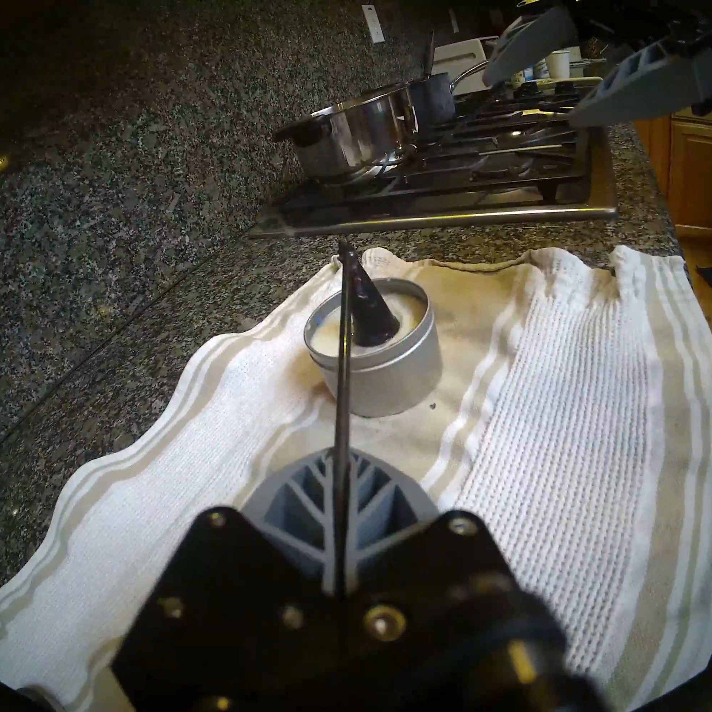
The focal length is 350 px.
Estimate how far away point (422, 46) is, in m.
1.06
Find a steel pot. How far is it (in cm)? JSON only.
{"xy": [347, 142], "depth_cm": 46.9}
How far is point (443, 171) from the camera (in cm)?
45.2
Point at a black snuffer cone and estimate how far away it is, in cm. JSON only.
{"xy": [375, 324], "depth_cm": 20.3}
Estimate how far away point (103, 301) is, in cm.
45.2
